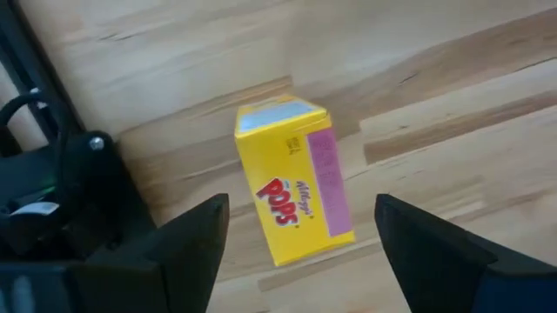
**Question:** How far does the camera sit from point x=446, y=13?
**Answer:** 9.3 inches.

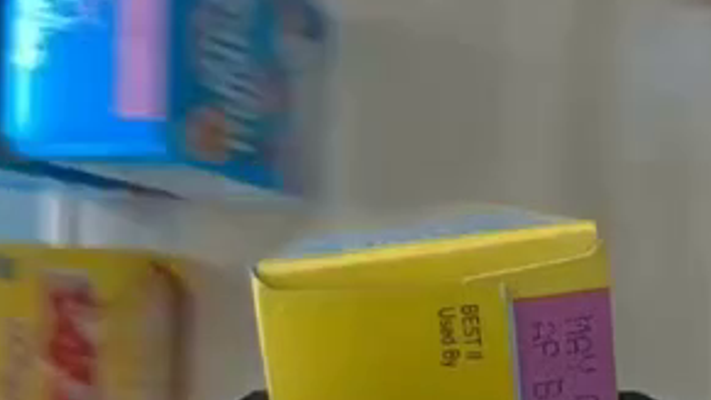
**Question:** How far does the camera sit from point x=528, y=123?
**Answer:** 11.1 inches.

